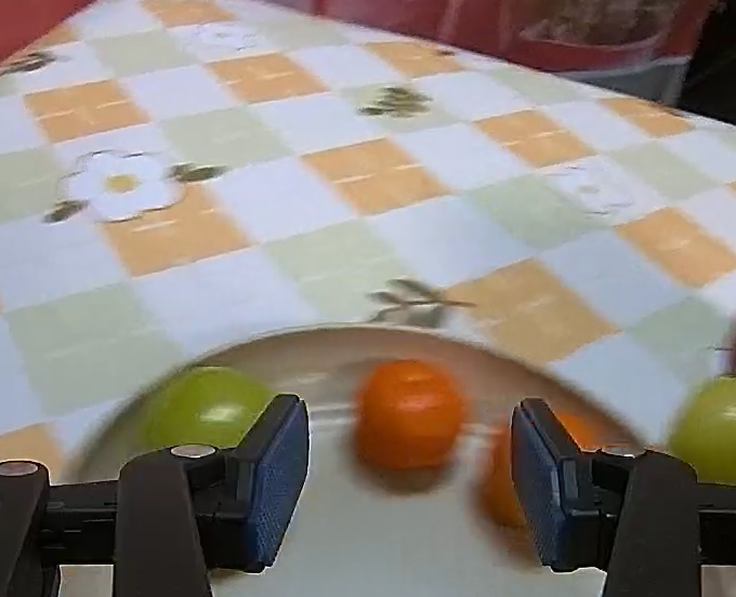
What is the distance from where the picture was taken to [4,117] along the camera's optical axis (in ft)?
1.276

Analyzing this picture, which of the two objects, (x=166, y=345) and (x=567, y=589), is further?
(x=166, y=345)

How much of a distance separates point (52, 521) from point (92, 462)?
13.3 centimetres

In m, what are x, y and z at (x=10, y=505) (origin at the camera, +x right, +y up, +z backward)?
(-0.043, -0.026, -0.089)

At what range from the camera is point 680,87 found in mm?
1412

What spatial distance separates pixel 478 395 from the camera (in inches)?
10.79

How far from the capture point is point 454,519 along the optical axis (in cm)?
25.0

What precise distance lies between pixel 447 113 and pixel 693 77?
119.0 cm

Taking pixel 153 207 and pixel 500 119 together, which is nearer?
pixel 153 207

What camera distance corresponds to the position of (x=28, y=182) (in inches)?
13.84

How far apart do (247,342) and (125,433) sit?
0.052 metres

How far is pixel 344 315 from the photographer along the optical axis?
1.051ft

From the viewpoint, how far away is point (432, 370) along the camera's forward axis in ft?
0.860

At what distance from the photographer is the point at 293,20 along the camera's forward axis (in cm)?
53.0

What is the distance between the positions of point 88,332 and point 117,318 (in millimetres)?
13

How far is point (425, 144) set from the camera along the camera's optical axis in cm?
43.0

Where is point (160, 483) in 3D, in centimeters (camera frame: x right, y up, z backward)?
(-2.6, -2.4, -10.0)

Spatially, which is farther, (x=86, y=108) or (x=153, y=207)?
(x=86, y=108)

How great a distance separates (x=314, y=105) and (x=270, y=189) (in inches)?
3.43

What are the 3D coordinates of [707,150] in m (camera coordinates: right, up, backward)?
(0.217, 0.092, -0.482)

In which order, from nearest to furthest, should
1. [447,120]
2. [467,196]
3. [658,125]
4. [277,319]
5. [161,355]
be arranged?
[161,355]
[277,319]
[467,196]
[447,120]
[658,125]

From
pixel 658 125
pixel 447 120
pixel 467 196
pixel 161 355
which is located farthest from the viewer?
pixel 658 125

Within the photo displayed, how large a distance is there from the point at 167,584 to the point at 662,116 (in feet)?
1.664
